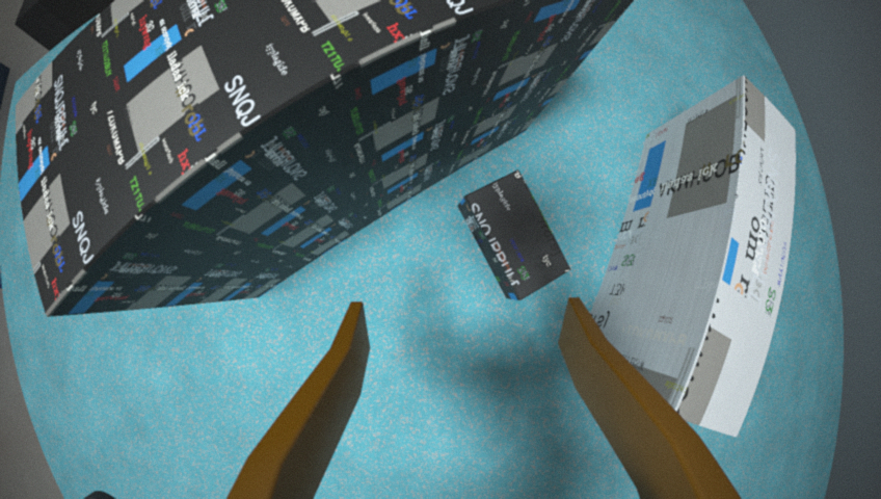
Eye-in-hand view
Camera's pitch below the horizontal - 82 degrees
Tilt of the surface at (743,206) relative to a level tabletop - 0 degrees
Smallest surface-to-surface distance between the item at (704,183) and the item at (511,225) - 43 mm
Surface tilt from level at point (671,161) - 90 degrees
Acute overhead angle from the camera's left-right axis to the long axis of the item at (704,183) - 65 degrees
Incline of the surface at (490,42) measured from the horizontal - 90 degrees
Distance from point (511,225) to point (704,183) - 129 mm
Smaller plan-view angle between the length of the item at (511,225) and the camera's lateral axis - 62 degrees
